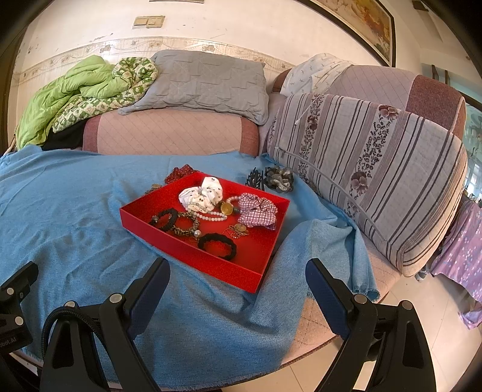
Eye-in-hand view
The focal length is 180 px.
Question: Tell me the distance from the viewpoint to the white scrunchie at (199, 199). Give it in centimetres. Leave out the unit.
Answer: 33.3

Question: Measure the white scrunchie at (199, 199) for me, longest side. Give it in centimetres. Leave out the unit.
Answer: 8.6

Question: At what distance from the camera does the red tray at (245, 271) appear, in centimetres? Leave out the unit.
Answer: 19.5

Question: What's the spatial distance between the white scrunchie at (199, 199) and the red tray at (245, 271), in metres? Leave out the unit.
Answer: 0.180

